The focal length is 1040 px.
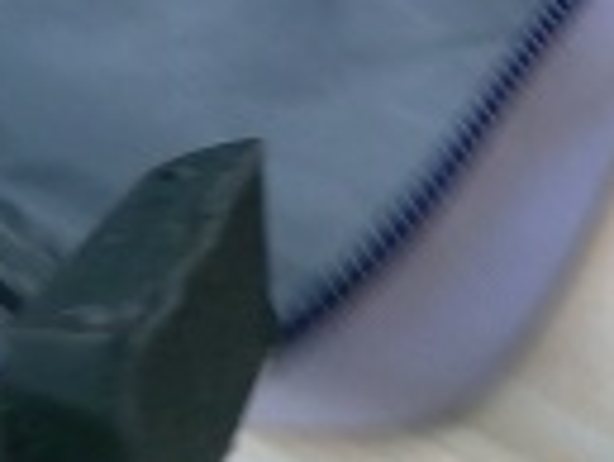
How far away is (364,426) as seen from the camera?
14.6cm

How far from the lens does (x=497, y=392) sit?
14.8 cm

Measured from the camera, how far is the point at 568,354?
146mm

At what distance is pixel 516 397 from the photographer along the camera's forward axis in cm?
14.6

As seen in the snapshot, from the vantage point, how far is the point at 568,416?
0.143 meters
